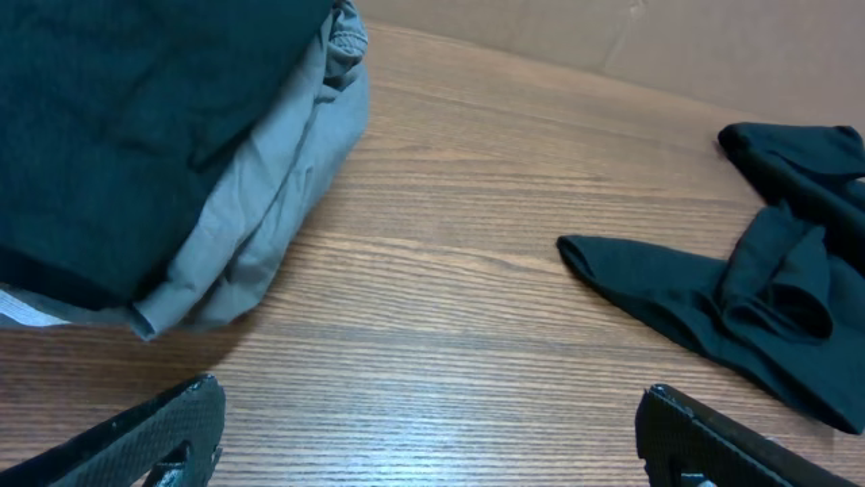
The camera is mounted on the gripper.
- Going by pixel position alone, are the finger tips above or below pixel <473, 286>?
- below
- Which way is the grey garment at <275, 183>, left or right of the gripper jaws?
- left
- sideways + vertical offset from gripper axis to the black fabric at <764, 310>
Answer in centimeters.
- right: 25.3 centimeters, down: 11.9 centimeters
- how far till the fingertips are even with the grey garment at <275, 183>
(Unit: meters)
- 0.110 meters
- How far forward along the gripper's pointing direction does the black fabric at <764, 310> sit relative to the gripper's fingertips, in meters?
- 0.206 meters
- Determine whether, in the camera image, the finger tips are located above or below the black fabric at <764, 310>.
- below
